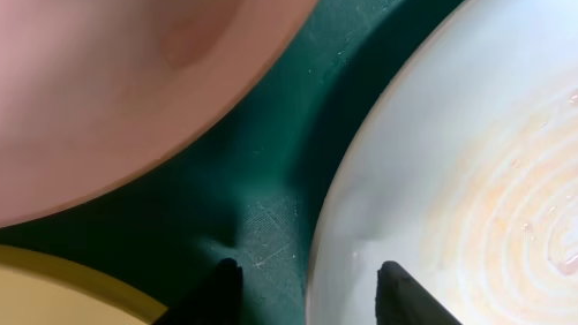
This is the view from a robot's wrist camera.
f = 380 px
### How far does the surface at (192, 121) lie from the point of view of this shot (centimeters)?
8.3

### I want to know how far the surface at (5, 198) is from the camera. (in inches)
3.3

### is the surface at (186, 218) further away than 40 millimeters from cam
Yes.

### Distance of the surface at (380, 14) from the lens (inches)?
3.5

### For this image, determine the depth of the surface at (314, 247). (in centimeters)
10.9

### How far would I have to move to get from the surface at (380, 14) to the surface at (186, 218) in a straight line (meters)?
0.073

